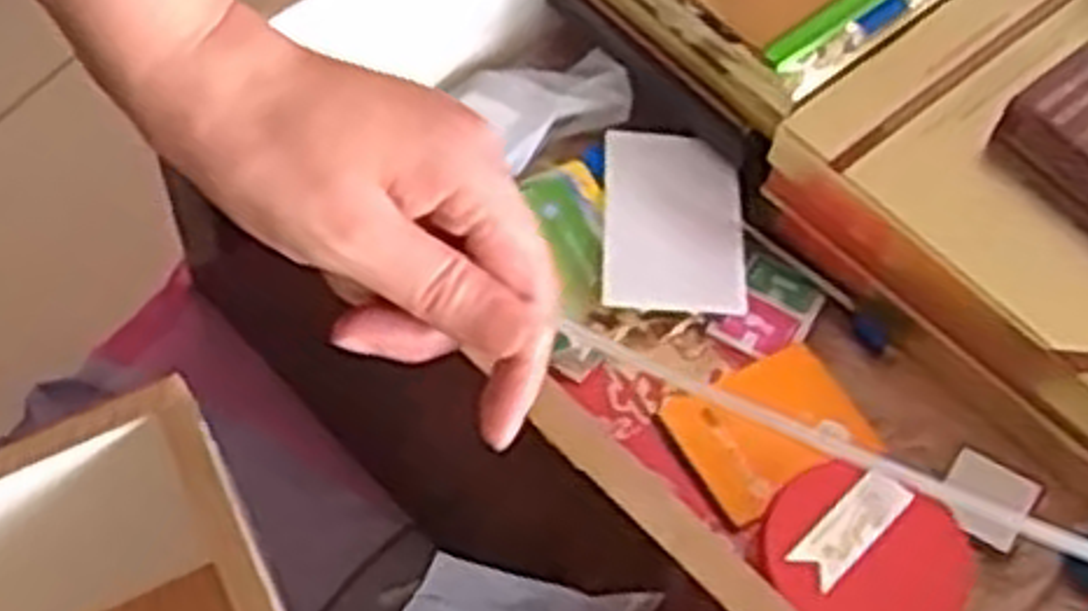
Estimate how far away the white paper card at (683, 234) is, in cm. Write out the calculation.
Edges: (673, 134), (673, 312)
Real size ≈ 7.8 cm
Size in pixels = 312 − 134 = 178 px
Focal length ≈ 1450 px
Distance = focal length × real size / size in pixels = 1450 × 7.8 / 178 = 63.5 cm
